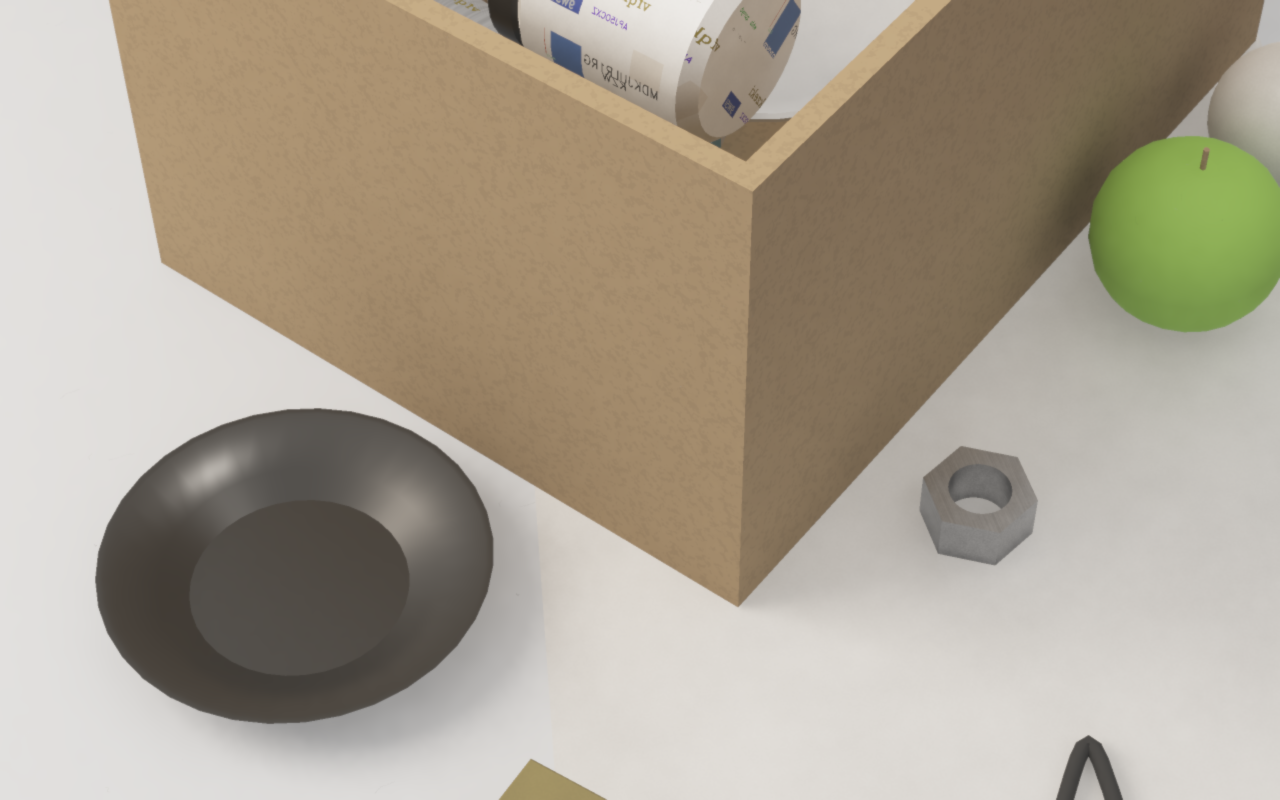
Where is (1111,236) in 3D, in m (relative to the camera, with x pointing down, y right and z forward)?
(-0.065, 0.188, 1.084)

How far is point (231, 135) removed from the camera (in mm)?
1045

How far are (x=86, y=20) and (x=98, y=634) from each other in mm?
351

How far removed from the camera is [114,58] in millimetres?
1233

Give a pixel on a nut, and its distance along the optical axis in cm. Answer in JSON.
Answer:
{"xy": [983, 483], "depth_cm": 105.5}

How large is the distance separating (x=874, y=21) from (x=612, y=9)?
160 millimetres

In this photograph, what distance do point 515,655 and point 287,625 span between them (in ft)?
0.283

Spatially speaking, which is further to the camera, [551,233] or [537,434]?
[537,434]

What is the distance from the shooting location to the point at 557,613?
102.7 centimetres

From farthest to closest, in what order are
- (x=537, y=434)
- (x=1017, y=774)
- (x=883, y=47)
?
(x=537, y=434) → (x=1017, y=774) → (x=883, y=47)

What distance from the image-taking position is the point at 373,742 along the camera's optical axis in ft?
3.247

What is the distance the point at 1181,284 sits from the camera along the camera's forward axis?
107.2 centimetres

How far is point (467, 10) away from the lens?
1086mm

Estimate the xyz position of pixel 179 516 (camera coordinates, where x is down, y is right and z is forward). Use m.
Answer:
(0.045, -0.176, 1.044)

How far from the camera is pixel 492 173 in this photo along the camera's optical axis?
948mm

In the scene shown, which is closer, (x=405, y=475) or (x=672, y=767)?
(x=672, y=767)

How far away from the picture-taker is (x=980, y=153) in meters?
1.013

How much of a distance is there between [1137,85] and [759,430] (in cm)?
27.2
